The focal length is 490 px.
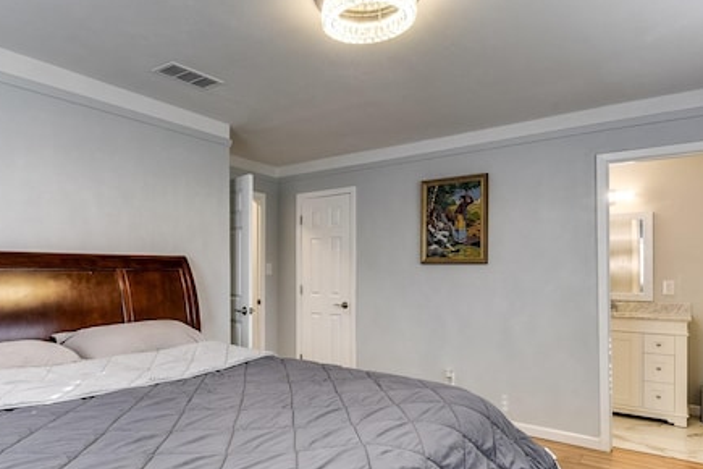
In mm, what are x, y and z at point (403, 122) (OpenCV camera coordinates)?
(385, -885, 4079)

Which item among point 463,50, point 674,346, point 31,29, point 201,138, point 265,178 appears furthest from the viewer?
point 265,178

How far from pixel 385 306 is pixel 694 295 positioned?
9.07 feet

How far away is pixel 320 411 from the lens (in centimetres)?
168

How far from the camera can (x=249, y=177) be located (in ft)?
13.3

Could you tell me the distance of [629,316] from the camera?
15.7 feet

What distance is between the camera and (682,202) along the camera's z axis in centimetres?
502

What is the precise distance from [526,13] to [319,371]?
6.28 ft

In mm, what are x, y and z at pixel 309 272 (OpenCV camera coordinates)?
(-476, 418, 5330)

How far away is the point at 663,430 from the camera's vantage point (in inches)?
172

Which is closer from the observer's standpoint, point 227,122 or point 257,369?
point 257,369

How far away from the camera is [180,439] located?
1.35 metres

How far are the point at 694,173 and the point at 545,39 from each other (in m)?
3.11

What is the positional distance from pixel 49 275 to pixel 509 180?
11.4 feet

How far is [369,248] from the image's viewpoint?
4952 millimetres

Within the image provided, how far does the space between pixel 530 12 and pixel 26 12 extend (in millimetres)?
2316

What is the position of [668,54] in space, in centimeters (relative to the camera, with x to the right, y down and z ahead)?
(169, -97, 300)

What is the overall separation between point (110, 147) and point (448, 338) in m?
3.15

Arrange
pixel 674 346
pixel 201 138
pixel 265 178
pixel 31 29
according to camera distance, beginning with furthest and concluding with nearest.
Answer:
pixel 265 178, pixel 674 346, pixel 201 138, pixel 31 29

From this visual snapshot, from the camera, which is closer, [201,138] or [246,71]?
[246,71]

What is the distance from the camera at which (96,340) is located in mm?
2433

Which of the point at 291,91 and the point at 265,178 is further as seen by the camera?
the point at 265,178

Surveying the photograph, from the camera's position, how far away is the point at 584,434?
386 cm
